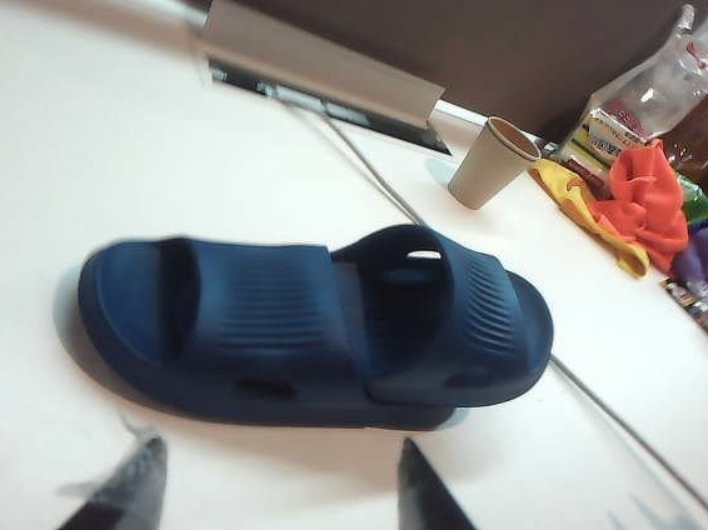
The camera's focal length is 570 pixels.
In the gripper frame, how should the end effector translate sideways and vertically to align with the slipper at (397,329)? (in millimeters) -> 51 right / 176 down
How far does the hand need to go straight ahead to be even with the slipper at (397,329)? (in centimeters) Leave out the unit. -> 25.3
